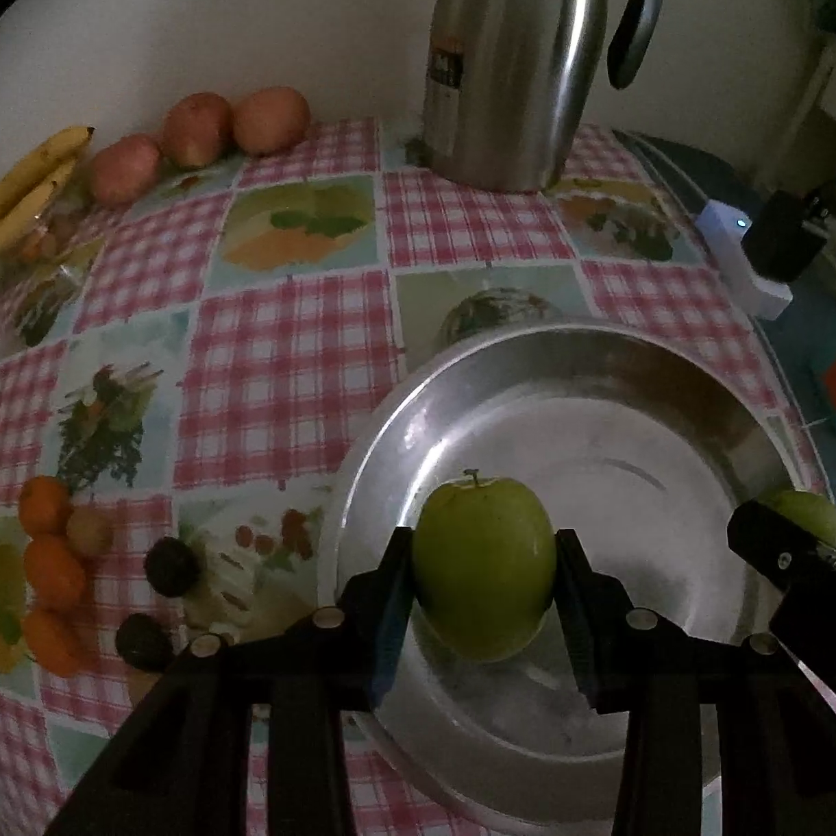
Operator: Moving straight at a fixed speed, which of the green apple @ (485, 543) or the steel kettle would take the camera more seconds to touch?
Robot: The steel kettle
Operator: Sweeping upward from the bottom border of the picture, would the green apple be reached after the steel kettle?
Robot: No
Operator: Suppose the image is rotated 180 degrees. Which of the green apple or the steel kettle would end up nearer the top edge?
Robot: The green apple
